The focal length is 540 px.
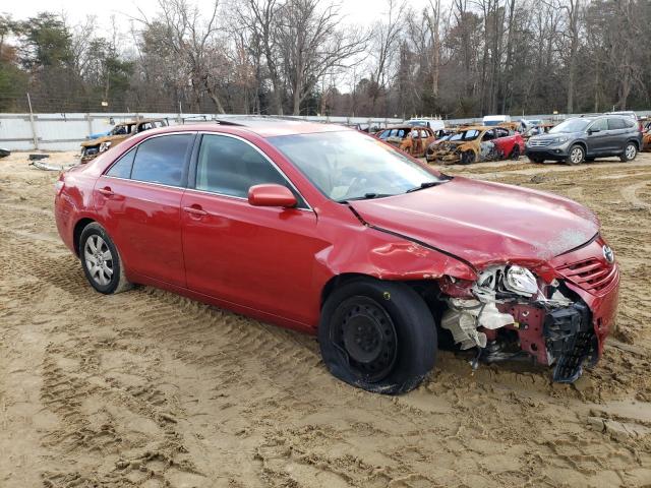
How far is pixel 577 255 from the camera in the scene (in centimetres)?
305

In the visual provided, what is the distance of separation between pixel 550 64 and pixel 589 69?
13.8 ft

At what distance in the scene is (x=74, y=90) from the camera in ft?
121

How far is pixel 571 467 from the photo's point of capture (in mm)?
2555

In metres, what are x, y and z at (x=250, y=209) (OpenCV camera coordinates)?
(-0.51, -0.23, 3.65)

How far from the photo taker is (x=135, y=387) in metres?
3.38

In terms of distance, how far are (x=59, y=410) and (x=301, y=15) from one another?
136 feet

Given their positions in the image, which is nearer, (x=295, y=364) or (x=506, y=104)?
(x=295, y=364)

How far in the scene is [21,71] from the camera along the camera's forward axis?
41.3 meters

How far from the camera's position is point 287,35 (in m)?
41.7

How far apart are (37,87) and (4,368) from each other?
36.4 m

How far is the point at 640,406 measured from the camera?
305 cm

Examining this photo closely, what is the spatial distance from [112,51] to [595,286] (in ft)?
179

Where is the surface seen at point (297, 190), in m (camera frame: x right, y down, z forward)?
(-0.18, -0.34, 3.48)

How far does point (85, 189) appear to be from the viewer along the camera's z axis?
5.07 m

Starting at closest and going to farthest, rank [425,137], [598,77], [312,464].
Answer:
1. [312,464]
2. [425,137]
3. [598,77]

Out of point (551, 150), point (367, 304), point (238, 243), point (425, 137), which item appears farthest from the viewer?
point (425, 137)

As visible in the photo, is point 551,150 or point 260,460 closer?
point 260,460

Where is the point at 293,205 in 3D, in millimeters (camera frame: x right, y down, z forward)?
(-203, -241, 3416)

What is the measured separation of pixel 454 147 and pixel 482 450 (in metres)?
17.4

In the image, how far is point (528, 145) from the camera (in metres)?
18.0

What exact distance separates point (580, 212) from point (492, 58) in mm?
56638
